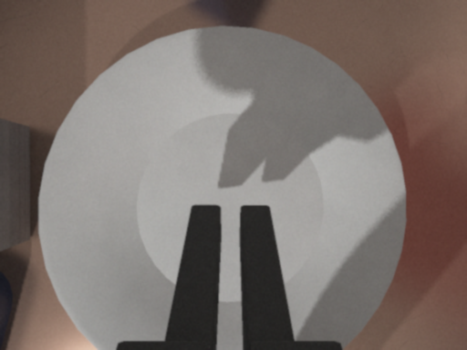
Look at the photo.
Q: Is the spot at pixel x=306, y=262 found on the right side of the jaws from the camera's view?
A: Yes.
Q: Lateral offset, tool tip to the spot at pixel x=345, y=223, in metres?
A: 0.066m to the right.
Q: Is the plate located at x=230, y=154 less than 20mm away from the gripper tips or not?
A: No.
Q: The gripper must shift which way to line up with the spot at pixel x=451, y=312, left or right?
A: Right.
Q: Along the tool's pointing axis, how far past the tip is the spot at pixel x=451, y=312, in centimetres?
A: 0.6cm.
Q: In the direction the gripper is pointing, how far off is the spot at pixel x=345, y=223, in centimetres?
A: 2.2cm.
